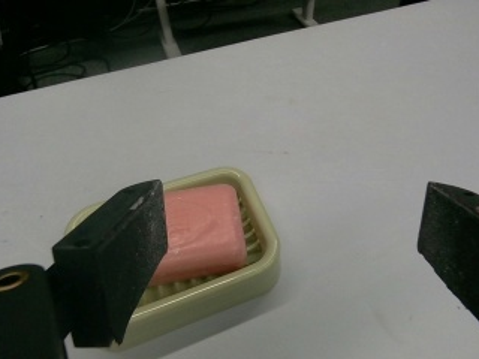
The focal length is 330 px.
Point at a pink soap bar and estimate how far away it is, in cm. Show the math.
Position in the image: (205, 234)
Edges: (186, 190), (199, 276)
Apparent span = sqrt((199 - 186)^2 + (276 - 190)^2) = 87 px
Actual span: about 5.2 cm
Depth = focal length * actual span / apparent span = 330 * 5.2 / 87 = 19.7 cm
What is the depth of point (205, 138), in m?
0.290
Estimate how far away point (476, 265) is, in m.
0.074
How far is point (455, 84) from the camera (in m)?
0.345
